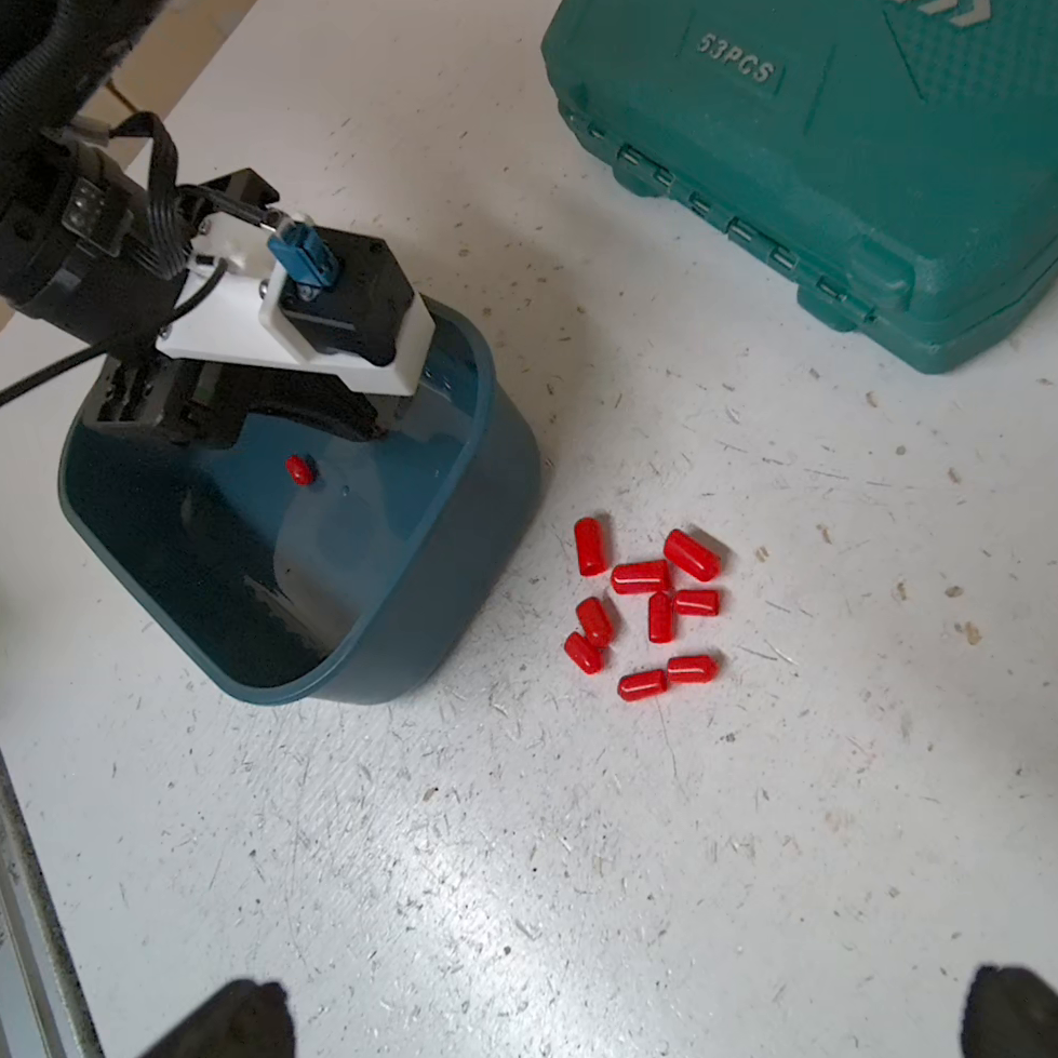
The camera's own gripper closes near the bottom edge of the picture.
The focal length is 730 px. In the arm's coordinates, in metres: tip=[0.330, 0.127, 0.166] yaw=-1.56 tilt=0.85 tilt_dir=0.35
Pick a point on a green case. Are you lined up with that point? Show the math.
Green case: pixel (908, 130)
Going straight down, the gripper lands at: (787, 939)
Gap right in the image ≈ 0.064 m
Gap up in the image ≈ 0.238 m
Image right, in the arm's axes = (cos(yaw), sin(yaw)) = (cos(-1.56), sin(-1.56)) = (0.011, -1.000)
Image up, in the arm's axes = (-sin(yaw), cos(yaw)) = (1.000, 0.011)
Move = gap right × image right + gap up × image up = 0.064 × (0.011, -1.000) + 0.238 × (1.000, 0.011) = (0.239, -0.061) m
Goal = tip + move = (0.330, 0.127) + (0.239, -0.061) = (0.569, 0.066) m
Length of the move = √(0.239² + (-0.061)²) = 0.247 m
Lined up (within 0.02 m)? 0.247 ≥ 0.02, so no
